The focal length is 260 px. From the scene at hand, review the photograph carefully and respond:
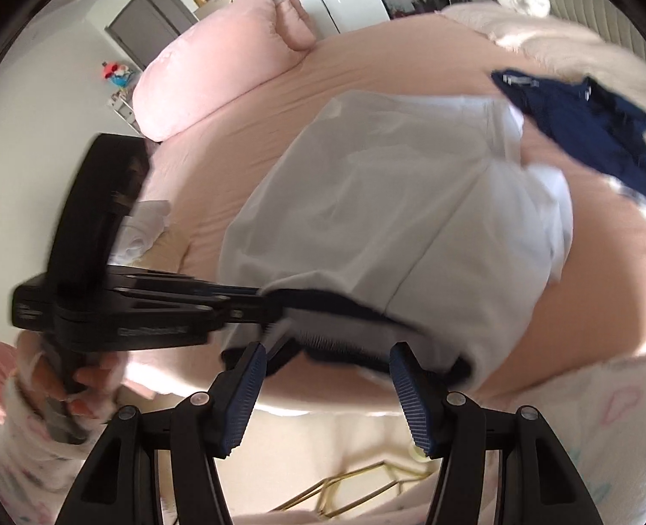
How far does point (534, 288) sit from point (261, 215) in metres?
0.253

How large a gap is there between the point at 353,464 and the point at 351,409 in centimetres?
47.9

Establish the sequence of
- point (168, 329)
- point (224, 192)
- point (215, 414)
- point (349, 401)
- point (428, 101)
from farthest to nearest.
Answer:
point (224, 192) → point (428, 101) → point (349, 401) → point (168, 329) → point (215, 414)

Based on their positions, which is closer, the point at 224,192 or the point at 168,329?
the point at 168,329

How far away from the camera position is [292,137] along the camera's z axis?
424 millimetres

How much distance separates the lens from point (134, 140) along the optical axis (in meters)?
0.085

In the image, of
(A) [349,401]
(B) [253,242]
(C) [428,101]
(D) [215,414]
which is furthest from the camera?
(C) [428,101]

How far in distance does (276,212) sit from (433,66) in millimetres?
457

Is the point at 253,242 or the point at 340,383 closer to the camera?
the point at 340,383

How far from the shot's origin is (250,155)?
0.458 meters

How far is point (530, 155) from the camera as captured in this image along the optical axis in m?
0.214

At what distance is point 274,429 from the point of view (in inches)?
24.39

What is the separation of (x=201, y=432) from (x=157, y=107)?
1122 millimetres

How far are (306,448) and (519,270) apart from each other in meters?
0.652

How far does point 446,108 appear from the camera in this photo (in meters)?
0.294

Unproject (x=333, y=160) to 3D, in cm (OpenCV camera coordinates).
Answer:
(1.2, -12.0, 29.4)

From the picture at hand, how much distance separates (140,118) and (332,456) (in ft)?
4.367

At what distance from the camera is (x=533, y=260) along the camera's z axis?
149 mm

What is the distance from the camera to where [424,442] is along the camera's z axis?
60 mm

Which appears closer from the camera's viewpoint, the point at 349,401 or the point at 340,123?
the point at 349,401

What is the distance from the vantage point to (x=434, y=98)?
0.313 m

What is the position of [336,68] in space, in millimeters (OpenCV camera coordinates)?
(31, -508, 555)

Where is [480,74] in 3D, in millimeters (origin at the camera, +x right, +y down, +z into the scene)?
(283, -352, 328)
